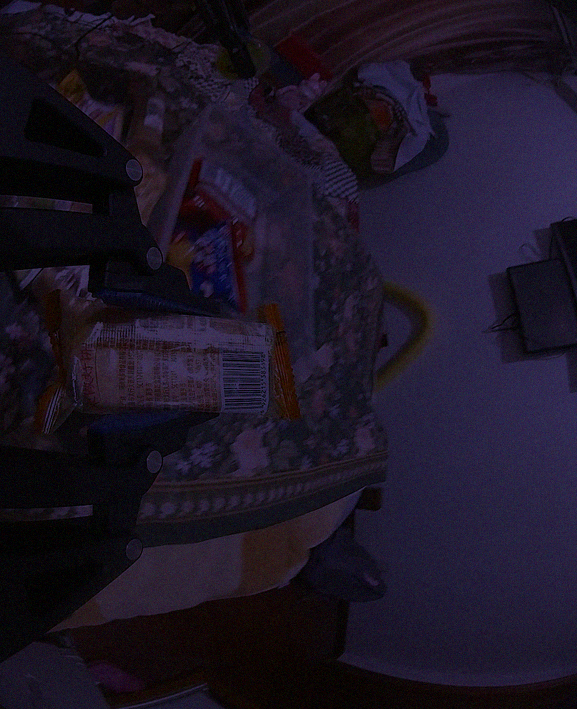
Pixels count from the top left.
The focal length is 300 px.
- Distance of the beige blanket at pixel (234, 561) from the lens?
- Close to 25.4 cm.
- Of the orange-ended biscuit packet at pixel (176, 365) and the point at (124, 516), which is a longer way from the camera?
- That would be the orange-ended biscuit packet at pixel (176, 365).
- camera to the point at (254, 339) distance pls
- Close to 11.1 cm.
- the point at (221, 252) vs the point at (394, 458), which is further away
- The point at (394, 458) is further away.
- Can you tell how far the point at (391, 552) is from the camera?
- Roughly 122.0 cm.
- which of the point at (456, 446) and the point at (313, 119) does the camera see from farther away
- The farther one is the point at (313, 119).
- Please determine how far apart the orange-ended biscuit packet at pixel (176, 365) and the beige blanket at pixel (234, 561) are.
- I get 26.9 cm.
